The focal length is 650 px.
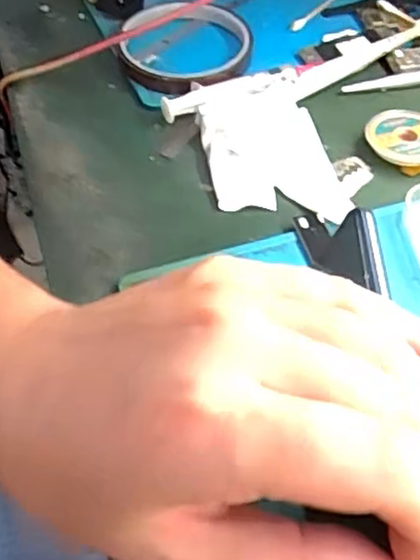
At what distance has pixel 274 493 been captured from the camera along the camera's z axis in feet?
0.465

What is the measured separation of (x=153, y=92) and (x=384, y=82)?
0.144m

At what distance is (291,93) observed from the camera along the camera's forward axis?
0.388 metres

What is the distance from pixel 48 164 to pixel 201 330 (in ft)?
0.777

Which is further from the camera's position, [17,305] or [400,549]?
[17,305]

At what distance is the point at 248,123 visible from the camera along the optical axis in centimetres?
37.3

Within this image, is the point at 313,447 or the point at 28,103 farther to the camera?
the point at 28,103

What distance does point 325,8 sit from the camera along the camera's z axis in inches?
17.76

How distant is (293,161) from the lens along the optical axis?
361 mm

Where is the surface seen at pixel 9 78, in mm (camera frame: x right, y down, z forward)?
(-123, -124, 404)

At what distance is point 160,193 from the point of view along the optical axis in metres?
0.352

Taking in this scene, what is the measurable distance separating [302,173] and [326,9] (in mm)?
163

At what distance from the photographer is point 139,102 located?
0.398m

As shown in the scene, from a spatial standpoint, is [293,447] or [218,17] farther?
[218,17]

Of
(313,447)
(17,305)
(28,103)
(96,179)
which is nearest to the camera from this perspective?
(313,447)

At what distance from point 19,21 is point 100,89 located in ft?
0.335

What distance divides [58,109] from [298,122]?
143mm

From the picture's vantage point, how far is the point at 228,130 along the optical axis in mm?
368

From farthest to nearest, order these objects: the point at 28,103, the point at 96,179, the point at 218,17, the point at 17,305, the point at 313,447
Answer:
1. the point at 218,17
2. the point at 28,103
3. the point at 96,179
4. the point at 17,305
5. the point at 313,447

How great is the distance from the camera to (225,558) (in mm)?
162

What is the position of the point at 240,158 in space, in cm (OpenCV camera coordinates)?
(1.7, -6.8, 36.3)

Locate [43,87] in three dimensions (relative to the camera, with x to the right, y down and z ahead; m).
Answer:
(-0.103, -0.119, 0.403)
